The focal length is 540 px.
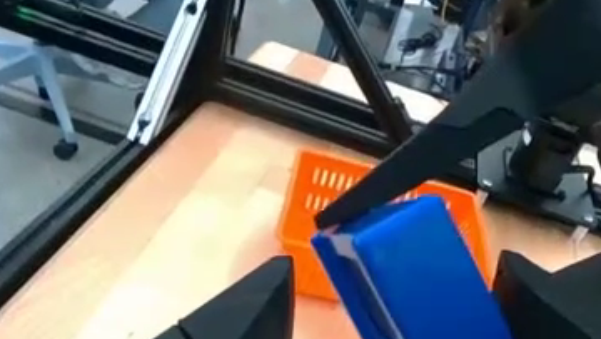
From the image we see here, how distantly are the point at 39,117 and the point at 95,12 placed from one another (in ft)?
4.852

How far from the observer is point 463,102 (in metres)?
0.120

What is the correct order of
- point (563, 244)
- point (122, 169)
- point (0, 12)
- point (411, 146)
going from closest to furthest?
point (411, 146) → point (122, 169) → point (563, 244) → point (0, 12)

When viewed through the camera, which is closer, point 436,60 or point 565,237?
point 565,237

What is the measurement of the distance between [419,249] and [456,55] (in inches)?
117.53

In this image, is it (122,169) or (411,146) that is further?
(122,169)

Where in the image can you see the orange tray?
[313,204]

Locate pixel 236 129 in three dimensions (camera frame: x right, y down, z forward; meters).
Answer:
(-0.062, -0.040, 0.551)

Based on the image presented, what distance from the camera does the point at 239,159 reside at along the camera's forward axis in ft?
1.673

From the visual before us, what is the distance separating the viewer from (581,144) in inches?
19.94

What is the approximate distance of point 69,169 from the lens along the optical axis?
1781 mm

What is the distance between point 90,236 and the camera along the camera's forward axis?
1.310 feet

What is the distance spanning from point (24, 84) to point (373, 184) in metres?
2.261

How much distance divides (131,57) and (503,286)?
55.5cm

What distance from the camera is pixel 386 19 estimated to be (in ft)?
10.351

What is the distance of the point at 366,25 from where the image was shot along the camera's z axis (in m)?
3.065

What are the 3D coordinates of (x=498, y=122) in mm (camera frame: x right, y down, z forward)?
(44, -10, 118)

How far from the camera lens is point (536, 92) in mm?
113
